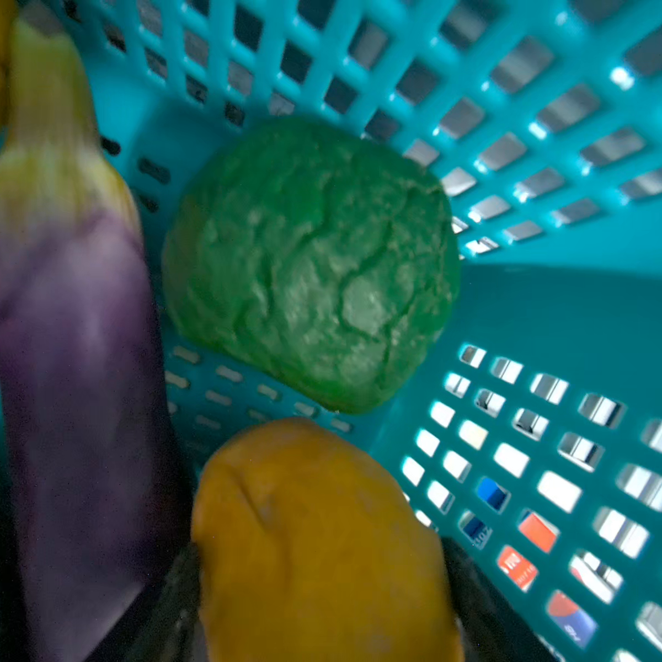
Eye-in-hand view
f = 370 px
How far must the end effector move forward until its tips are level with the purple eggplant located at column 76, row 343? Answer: Roughly 12 mm
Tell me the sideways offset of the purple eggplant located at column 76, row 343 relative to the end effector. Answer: Left by 50 mm
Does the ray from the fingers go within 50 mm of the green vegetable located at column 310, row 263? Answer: Nope
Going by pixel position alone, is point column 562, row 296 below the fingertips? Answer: Nope
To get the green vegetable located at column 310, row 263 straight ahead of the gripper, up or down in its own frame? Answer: Up
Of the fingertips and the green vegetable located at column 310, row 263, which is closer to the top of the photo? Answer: The green vegetable located at column 310, row 263
